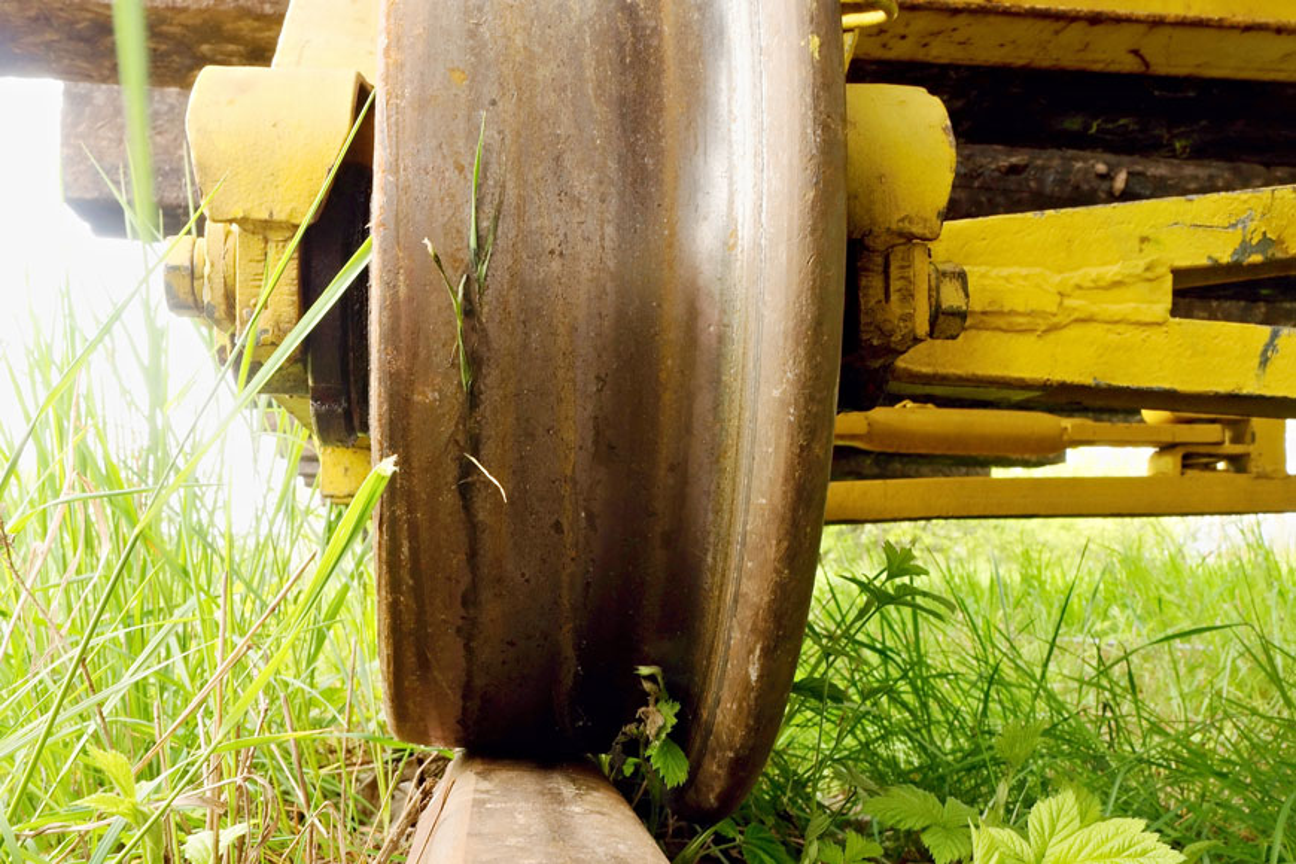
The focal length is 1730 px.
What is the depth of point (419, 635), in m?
0.50
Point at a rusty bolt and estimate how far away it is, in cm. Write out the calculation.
Location: (182, 279)
Edges: (178, 237), (185, 316)
Span in the image = √((185 - 178)² + (316 - 237)²) = 79 px
True span ≈ 2.5 cm
Distance from the camera = focal length × true span / span in the image = 1730 × 2.5 / 79 = 54.7 cm
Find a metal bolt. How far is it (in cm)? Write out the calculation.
Location: (219, 276)
Edges: (218, 222), (219, 329)
Span in the image = √((219 - 218)² + (329 - 222)²) = 107 px
True span ≈ 3.3 cm
Distance from the camera = focal length × true span / span in the image = 1730 × 3.3 / 107 = 53.4 cm
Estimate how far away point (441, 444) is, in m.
0.49
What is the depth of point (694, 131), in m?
0.51
